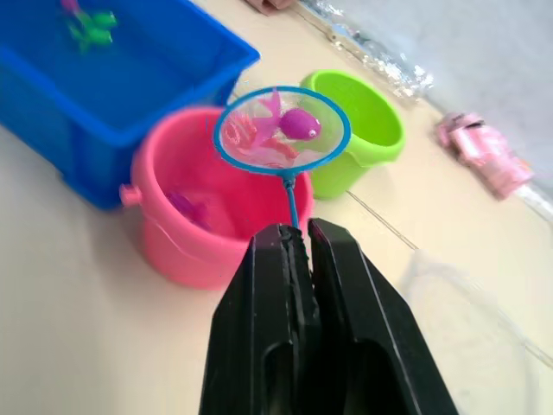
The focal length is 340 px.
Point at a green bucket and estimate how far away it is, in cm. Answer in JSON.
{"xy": [369, 153], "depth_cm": 32.7}
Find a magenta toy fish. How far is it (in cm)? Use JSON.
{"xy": [296, 124], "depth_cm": 19.3}
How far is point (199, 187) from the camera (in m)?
0.291
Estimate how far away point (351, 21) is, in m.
0.681
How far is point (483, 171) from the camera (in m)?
0.599
